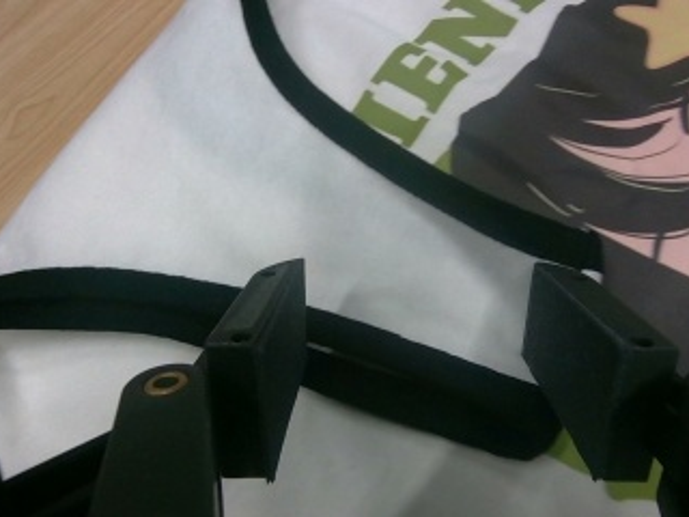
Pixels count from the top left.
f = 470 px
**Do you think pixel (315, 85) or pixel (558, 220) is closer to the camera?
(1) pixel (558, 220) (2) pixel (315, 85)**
1

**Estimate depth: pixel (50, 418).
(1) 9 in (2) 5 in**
2

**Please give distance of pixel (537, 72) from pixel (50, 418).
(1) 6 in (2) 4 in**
1

